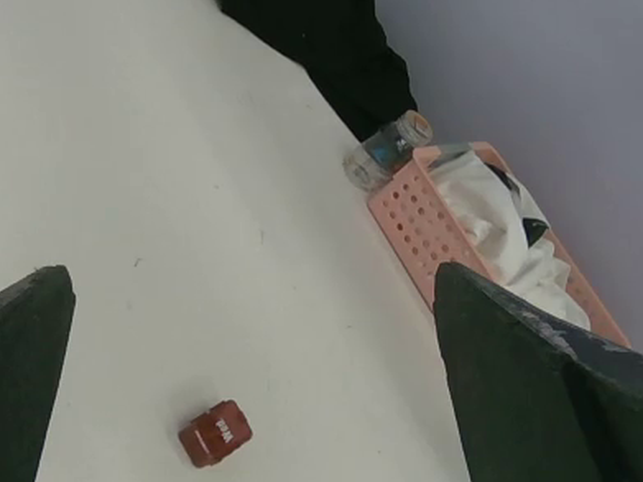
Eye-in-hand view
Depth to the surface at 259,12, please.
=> About 738 mm.
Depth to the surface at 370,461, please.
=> About 517 mm.
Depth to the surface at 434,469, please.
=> About 564 mm.
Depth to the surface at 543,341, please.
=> About 100 mm.
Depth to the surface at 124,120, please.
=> About 519 mm.
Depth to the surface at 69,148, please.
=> About 464 mm.
